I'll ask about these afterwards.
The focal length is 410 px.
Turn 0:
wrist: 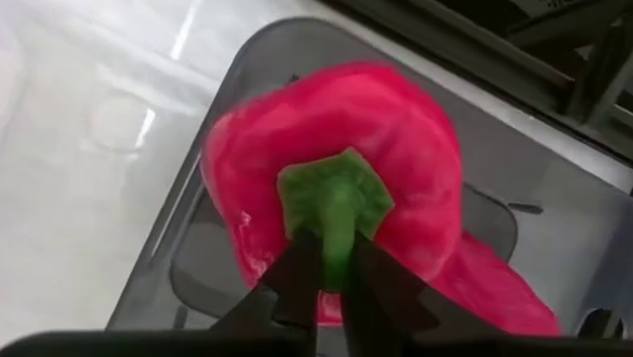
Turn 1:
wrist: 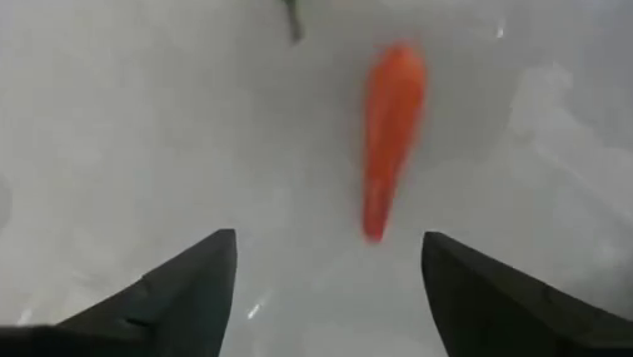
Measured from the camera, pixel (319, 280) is 0.143 m away.
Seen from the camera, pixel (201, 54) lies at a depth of 0.109 m.
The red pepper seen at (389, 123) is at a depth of 0.117 m.
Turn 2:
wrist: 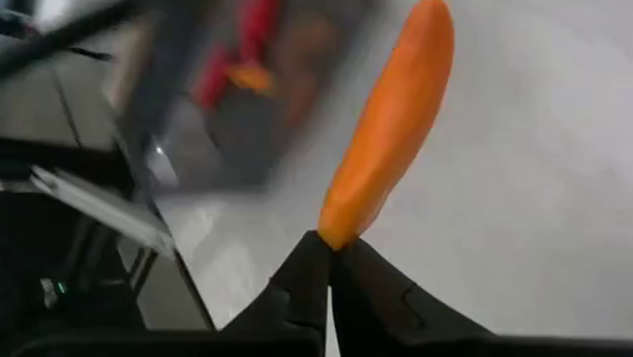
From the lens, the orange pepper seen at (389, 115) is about 0.093 m away.
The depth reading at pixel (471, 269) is 0.197 m.
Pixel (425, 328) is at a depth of 0.060 m.
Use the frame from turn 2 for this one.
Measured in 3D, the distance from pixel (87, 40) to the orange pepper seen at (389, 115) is 0.330 m.
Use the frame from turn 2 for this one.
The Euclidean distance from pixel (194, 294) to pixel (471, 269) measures 0.250 m.
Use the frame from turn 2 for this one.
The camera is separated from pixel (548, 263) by 0.176 m.
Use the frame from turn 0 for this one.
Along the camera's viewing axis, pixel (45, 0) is 0.169 m out.
